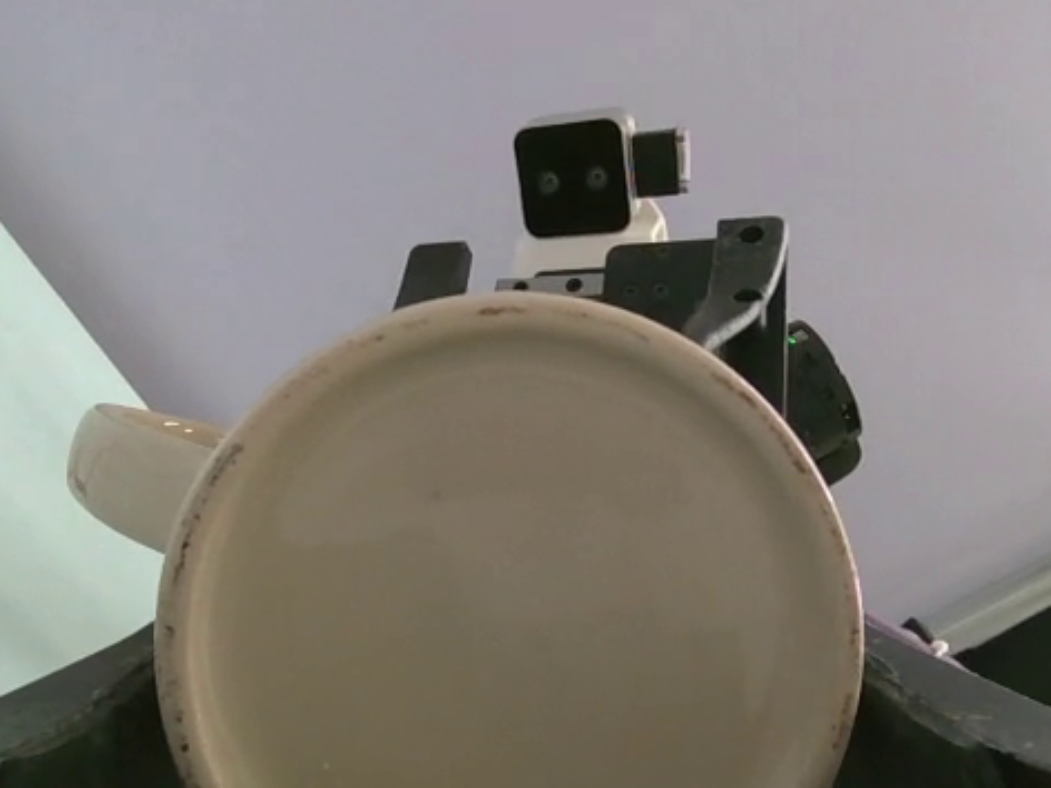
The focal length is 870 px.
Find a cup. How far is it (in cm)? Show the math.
Pixel: (508, 619)
Endpoints: (175, 753), (841, 536)
Span in the image = √((841 − 175)² + (753 − 536)²) = 700 px
Actual span ≈ 7.3 cm
Depth = focal length × actual span ÷ span in the image = 870 × 7.3 ÷ 700 = 9.1 cm
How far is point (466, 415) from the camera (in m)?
0.091
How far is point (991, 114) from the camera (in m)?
0.709
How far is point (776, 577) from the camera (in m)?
0.092
